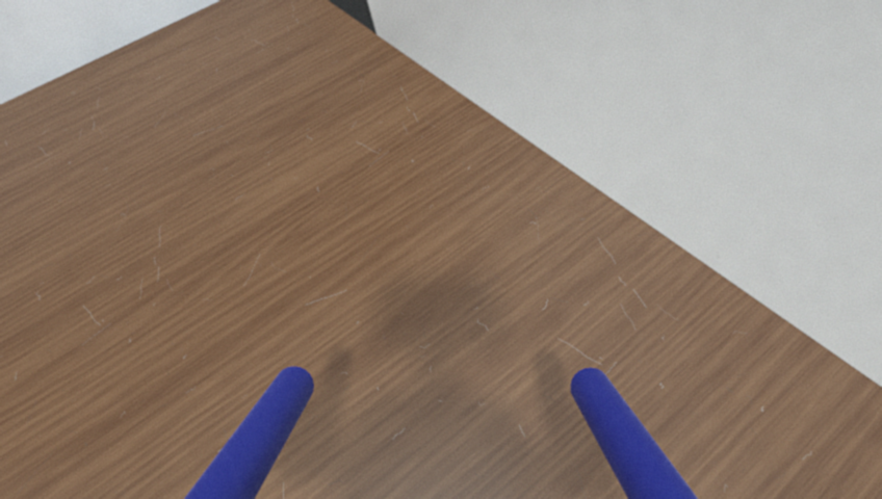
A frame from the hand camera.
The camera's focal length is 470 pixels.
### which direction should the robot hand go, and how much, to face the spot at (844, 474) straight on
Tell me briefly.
Approximately 0.149 m to the right and 0.044 m down.

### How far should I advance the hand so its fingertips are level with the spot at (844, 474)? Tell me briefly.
0.016 m forward.

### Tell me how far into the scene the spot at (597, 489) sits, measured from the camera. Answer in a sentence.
Its depth is about 0.184 m.

